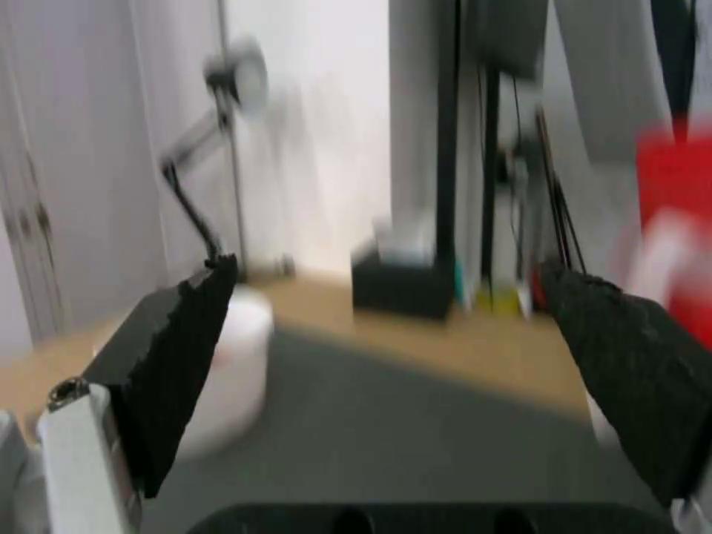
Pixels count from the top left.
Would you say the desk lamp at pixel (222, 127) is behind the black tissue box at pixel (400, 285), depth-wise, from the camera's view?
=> yes
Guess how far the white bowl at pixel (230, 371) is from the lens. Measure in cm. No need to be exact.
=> 43
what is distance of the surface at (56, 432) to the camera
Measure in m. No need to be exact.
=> 0.06
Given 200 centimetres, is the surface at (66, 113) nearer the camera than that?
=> yes
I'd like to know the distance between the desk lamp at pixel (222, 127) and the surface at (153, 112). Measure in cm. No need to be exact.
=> 44
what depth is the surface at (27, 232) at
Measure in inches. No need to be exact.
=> 34
